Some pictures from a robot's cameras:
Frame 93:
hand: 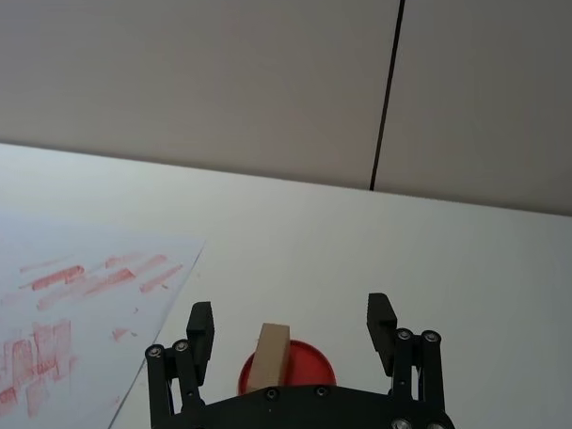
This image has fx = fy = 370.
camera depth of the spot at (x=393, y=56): 0.381 m
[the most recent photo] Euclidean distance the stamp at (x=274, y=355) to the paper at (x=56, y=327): 0.190 m
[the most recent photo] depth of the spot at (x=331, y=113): 0.422 m
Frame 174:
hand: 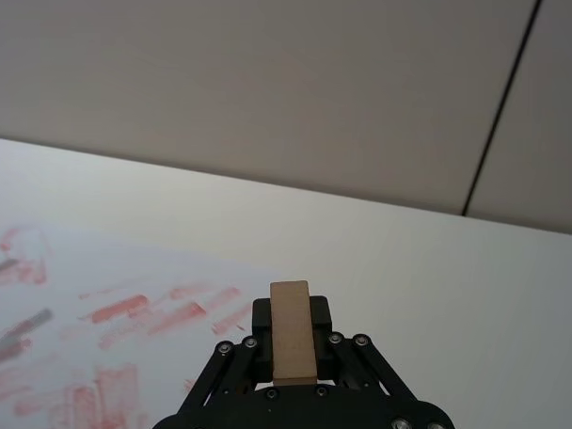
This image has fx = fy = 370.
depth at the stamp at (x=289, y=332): 0.148 m
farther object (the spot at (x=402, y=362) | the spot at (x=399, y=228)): the spot at (x=399, y=228)
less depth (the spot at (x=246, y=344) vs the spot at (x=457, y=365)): the spot at (x=246, y=344)
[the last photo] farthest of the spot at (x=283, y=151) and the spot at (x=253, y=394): the spot at (x=283, y=151)
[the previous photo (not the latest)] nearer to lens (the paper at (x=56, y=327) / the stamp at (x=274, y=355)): the stamp
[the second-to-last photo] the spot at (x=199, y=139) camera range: 0.475 m
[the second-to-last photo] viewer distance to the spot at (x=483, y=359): 0.292 m
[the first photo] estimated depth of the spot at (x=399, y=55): 0.377 m
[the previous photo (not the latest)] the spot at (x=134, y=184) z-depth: 0.441 m
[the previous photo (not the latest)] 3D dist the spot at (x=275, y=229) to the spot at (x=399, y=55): 0.221 m
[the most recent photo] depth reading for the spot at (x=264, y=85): 0.393 m
